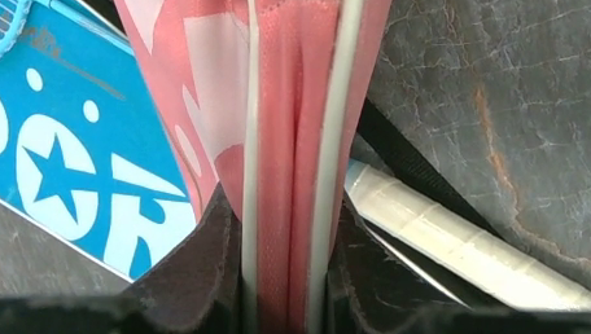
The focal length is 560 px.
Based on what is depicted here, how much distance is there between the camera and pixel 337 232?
105 mm

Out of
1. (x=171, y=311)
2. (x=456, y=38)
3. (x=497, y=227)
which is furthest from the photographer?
(x=497, y=227)

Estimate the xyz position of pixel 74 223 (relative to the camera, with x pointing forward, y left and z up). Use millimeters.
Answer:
(450, 176, -44)

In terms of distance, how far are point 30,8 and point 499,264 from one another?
1.108 ft

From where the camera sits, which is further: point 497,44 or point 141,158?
point 141,158

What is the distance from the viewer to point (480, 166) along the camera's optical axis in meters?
0.280

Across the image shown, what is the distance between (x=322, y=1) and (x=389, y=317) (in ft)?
0.137

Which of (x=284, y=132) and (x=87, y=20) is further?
(x=87, y=20)

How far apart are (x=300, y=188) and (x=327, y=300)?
22mm

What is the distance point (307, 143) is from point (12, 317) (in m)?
0.053

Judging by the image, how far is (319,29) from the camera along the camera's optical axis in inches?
3.03

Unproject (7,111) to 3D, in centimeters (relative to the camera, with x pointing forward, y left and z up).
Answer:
(44.4, 23.1, 4.4)

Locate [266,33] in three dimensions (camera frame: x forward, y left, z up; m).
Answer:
(0.077, 0.004, 0.019)

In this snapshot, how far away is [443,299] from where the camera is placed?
78 mm

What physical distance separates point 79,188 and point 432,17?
0.300m

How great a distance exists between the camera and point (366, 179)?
29.3 centimetres

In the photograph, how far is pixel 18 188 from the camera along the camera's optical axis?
0.468 m

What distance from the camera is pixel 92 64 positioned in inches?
14.58

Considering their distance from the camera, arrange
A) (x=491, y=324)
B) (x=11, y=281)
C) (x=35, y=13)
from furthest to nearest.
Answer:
(x=11, y=281) > (x=35, y=13) > (x=491, y=324)

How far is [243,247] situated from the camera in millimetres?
95

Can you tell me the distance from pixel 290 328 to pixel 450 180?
21.6 cm

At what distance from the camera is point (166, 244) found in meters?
0.406
